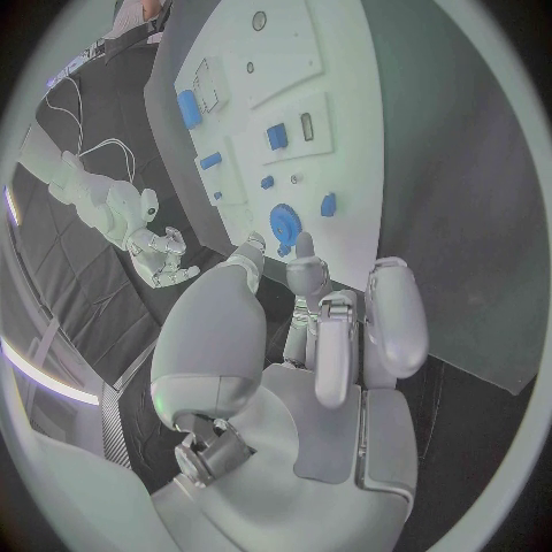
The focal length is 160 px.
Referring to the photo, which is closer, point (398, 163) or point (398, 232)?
point (398, 163)

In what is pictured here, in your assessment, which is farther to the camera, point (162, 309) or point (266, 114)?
point (162, 309)

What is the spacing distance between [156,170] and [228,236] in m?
0.93

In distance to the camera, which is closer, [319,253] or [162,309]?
[319,253]

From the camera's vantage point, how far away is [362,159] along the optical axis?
0.12 meters

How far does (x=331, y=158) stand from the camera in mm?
144

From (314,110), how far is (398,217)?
12.5 centimetres

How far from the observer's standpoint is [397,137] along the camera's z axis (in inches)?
3.68

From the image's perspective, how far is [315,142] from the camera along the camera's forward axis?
0.452 feet

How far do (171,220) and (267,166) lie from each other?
1191mm

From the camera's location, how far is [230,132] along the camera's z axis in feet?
0.68

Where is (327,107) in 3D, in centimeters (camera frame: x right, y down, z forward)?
(4.6, -13.0, 10.9)

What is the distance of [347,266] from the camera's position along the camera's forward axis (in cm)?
21.3

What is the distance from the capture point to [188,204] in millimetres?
544

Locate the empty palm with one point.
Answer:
(332, 439)

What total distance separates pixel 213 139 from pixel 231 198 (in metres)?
0.10

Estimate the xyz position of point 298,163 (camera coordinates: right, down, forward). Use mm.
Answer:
(25, -115, 175)

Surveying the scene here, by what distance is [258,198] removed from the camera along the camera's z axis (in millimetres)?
263
